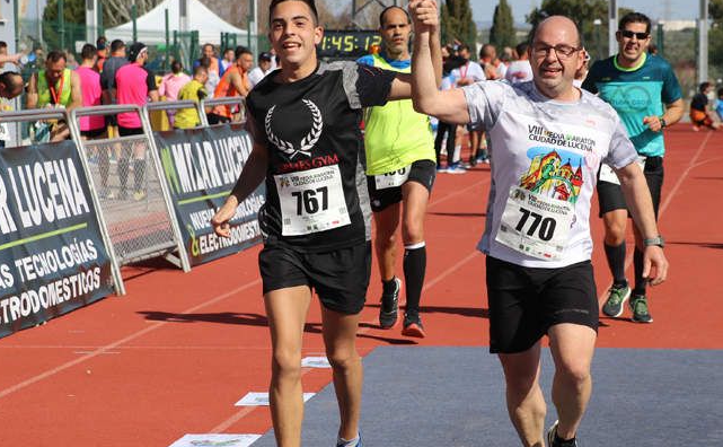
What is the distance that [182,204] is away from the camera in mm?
13855

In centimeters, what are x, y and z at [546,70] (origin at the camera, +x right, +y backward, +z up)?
(71, -557, 59)

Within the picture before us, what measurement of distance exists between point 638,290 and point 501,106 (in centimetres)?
518

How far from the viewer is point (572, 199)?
5.57 meters

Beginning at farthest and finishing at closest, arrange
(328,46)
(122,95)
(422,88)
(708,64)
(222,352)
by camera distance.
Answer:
1. (708,64)
2. (328,46)
3. (122,95)
4. (222,352)
5. (422,88)

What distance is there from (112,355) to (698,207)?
11.4 metres

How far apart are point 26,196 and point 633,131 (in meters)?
4.53

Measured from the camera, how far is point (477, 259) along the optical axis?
1406cm

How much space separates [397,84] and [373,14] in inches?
2018

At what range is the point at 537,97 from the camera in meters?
5.67

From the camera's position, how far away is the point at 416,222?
9831 mm

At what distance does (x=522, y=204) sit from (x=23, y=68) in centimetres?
2387

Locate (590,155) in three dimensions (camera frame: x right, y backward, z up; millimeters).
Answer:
(892, -5613, 266)

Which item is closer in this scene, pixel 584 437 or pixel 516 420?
pixel 516 420

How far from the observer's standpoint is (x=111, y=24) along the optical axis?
7851 cm

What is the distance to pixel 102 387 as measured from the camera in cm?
850

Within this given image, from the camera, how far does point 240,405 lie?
25.8 feet

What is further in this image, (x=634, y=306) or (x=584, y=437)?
(x=634, y=306)

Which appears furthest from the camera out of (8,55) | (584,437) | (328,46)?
(328,46)

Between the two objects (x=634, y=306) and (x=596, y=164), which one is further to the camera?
(x=634, y=306)

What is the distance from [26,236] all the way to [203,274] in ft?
9.31

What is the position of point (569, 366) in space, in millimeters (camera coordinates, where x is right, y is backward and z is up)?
(781, -5413, -537)

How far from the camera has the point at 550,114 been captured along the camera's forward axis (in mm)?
5599
